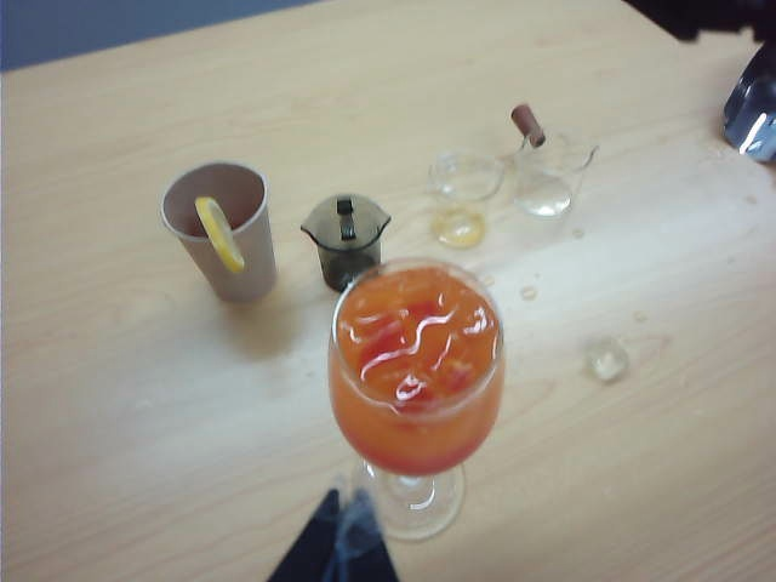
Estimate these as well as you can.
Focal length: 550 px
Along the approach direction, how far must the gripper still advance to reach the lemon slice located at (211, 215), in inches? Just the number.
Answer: 10.1
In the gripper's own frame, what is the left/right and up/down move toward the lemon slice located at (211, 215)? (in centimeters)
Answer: left: 10.9, then down: 4.5
